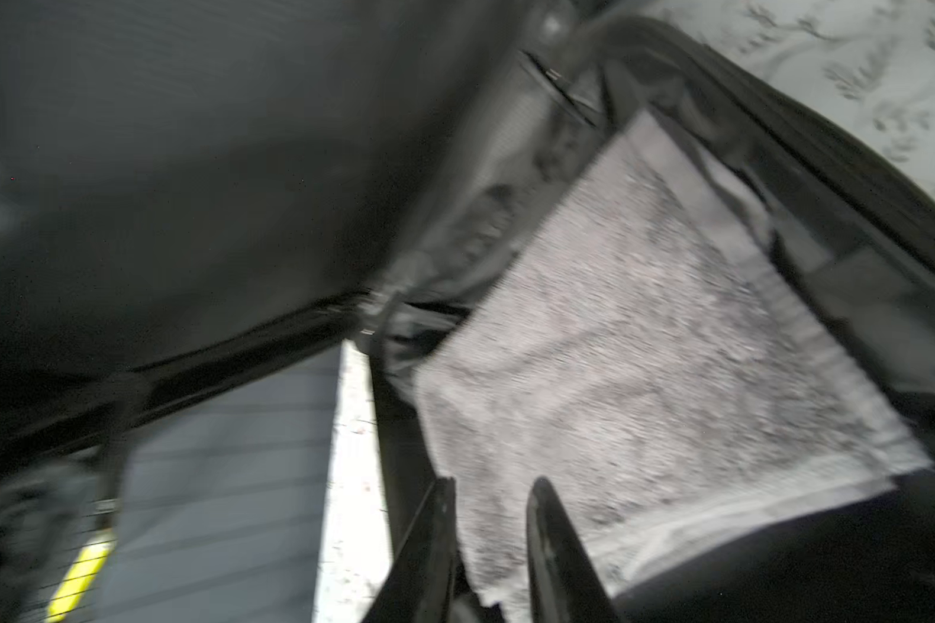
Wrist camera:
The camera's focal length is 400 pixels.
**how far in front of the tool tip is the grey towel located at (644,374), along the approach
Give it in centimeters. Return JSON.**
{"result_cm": 12.7}

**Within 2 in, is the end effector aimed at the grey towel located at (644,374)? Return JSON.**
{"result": false}

